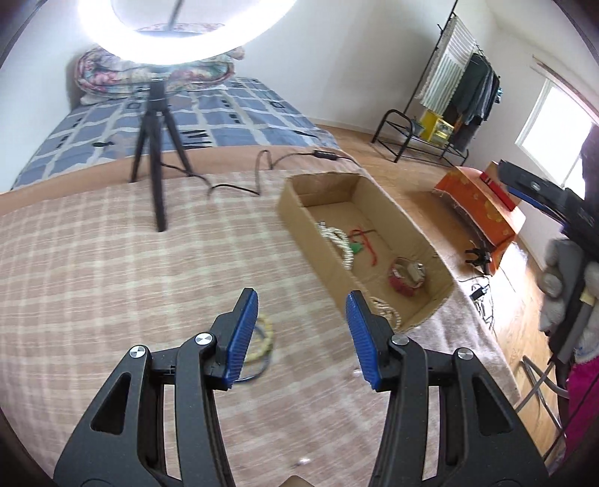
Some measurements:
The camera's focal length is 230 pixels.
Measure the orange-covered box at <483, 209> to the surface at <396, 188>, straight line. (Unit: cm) Approximately 65.9 centimeters
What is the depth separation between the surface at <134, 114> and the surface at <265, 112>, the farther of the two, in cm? Approximately 23.9 centimeters
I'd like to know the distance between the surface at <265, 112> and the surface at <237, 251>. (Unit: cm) Approximately 65.6 centimeters
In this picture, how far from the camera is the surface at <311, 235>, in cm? Approximately 28.4 centimeters
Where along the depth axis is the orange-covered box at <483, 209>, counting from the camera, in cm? Approximately 119.8 centimeters
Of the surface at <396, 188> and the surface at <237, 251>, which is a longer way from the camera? The surface at <396, 188>
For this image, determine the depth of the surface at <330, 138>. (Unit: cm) Approximately 70.0 centimeters
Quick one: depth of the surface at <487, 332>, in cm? Approximately 31.7 centimeters
